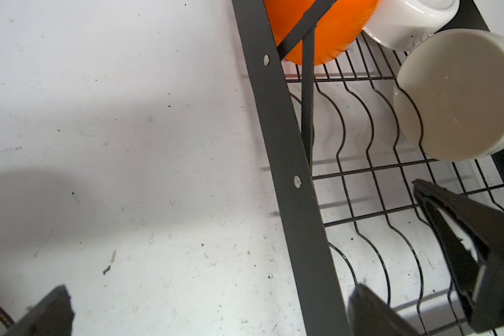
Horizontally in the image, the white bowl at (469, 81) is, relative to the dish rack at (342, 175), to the right.
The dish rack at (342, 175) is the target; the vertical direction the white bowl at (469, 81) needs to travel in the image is down.
